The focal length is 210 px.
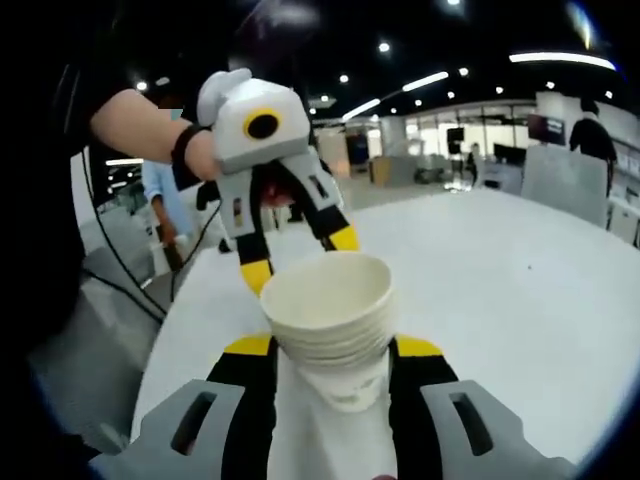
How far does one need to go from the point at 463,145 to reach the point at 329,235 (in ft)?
15.697

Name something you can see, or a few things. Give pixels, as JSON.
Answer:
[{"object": "person", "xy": [590, 120]}]

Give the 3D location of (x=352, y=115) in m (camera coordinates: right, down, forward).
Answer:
(0.588, -3.457, 4.982)

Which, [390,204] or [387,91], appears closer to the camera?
[390,204]

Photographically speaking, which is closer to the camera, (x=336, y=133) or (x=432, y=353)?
(x=432, y=353)

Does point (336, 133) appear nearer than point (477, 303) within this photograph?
No

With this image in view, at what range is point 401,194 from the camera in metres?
4.087

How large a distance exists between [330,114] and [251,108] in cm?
596.0

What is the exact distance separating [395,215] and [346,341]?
0.531 metres

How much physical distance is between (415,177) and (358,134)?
72.61 inches

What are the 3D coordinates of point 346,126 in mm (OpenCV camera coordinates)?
(413, -3062, 4963)

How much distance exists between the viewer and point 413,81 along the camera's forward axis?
334.7cm

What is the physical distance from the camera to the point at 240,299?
11.69 inches

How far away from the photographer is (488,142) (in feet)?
11.421

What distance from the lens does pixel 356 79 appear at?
11.597 ft

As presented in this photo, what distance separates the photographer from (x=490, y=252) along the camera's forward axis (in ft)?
1.023

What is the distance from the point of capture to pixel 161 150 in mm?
196

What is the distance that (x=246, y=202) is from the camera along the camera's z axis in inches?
6.08
